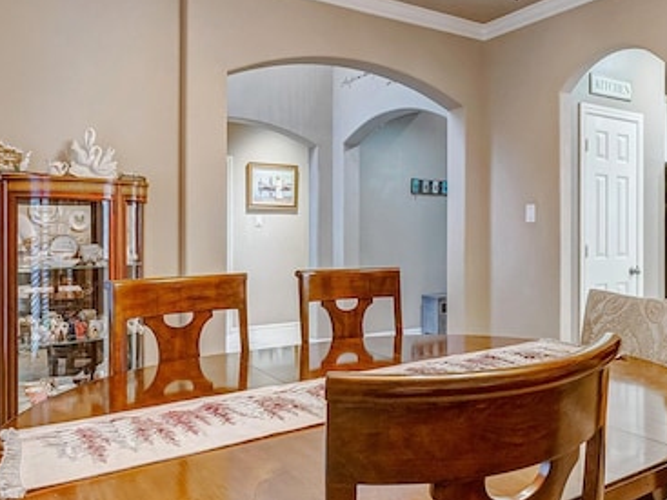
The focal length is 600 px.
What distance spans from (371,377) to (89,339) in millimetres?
2491

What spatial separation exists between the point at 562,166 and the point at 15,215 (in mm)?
2998

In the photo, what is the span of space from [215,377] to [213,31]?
6.93ft

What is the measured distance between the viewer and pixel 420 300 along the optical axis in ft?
22.7

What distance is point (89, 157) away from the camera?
2.92 meters

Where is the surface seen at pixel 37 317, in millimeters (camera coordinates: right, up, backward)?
(-1268, -286, -2752)

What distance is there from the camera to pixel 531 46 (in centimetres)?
384

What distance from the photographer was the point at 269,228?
6829mm

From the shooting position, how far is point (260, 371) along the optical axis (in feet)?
6.26

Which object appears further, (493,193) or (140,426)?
(493,193)

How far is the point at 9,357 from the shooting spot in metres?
2.65

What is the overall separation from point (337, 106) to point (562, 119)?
321 centimetres

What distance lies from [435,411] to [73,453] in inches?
33.7

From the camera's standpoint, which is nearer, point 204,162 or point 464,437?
point 464,437

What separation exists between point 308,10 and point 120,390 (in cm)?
258

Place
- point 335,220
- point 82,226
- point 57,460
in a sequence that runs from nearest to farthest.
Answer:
point 57,460 < point 82,226 < point 335,220

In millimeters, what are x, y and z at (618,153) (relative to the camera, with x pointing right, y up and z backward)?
(2052, 693, -4150)

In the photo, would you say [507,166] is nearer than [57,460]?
No

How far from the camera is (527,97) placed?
3.89 m

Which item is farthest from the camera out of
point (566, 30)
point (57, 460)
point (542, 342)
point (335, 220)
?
point (335, 220)

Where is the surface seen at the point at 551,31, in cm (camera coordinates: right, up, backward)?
(139, 139, -369)

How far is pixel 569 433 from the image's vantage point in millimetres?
766

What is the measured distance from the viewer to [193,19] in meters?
3.21
